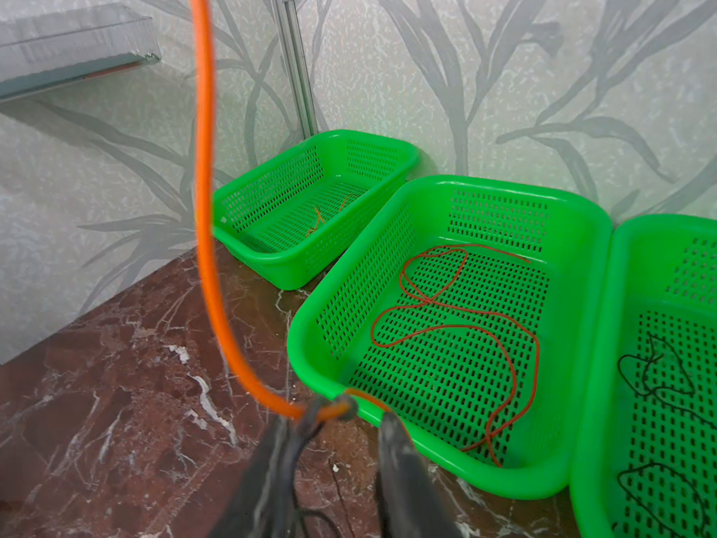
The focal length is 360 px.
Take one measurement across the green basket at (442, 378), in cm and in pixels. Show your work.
Physical size ≈ 26.5 cm
Edges: (305, 302), (588, 353)
Size in the image = sqrt((588 - 305)^2 + (353 - 302)^2) = 288 px
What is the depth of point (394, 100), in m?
0.669
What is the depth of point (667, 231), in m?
0.387
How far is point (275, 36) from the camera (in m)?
0.763
